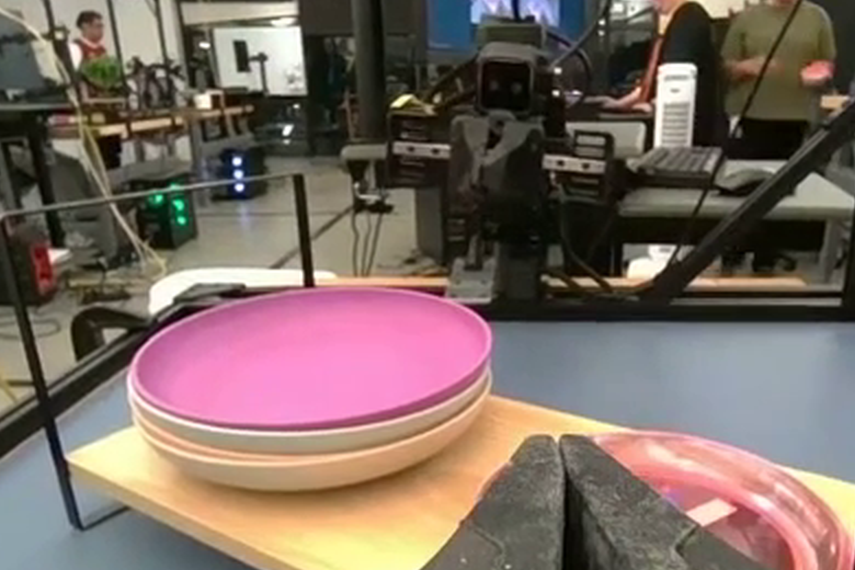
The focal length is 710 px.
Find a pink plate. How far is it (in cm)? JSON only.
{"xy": [323, 358], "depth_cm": 44.5}
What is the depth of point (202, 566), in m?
0.378
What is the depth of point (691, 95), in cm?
312.2
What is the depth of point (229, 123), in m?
4.779
